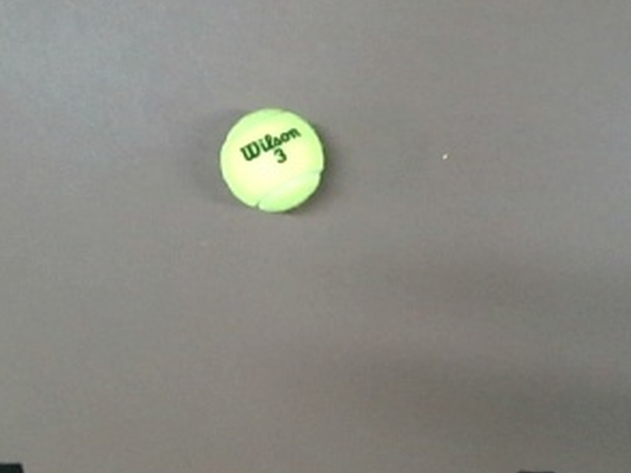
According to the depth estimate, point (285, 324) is 61 cm from the camera.
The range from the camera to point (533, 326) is 61 cm.
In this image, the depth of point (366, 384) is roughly 61 cm.
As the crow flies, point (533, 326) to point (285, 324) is 18 cm.
